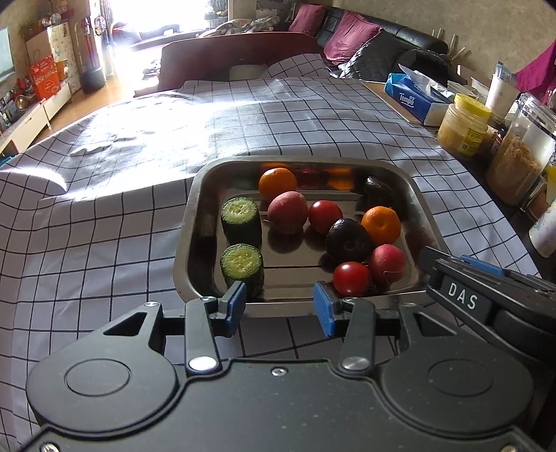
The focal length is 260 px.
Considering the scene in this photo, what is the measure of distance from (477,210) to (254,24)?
3.540 meters

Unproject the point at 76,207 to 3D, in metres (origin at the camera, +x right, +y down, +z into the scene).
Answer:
(-0.258, -0.024, 0.252)

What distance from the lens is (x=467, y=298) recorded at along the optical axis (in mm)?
88

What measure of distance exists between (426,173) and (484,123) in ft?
0.554

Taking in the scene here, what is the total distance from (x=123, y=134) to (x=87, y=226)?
214 millimetres

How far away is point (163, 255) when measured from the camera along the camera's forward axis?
23.9 cm

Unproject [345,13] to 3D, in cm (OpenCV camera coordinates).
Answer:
(59.1, -194.3, 171.5)

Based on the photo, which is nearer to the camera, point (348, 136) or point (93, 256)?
point (93, 256)

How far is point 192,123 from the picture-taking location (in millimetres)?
380

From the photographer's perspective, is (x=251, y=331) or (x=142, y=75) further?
(x=142, y=75)

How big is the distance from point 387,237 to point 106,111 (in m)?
0.608

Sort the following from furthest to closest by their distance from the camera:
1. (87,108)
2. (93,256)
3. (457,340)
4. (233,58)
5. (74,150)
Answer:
1. (87,108)
2. (233,58)
3. (74,150)
4. (93,256)
5. (457,340)

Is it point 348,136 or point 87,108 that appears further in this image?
point 87,108

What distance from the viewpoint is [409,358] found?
5.8 centimetres

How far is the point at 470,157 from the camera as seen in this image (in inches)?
14.64

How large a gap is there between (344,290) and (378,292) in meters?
0.042

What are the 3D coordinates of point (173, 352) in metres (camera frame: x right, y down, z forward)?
(-0.087, 0.102, 0.180)

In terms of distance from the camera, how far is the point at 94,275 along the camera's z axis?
0.709 ft

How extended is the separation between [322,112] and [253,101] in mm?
127

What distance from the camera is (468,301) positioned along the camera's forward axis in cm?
8.7

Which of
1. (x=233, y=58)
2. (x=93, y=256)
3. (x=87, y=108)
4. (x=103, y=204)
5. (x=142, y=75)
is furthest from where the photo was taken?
(x=87, y=108)

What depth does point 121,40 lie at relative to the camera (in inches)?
104.53

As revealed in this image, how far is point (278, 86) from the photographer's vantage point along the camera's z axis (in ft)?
1.621
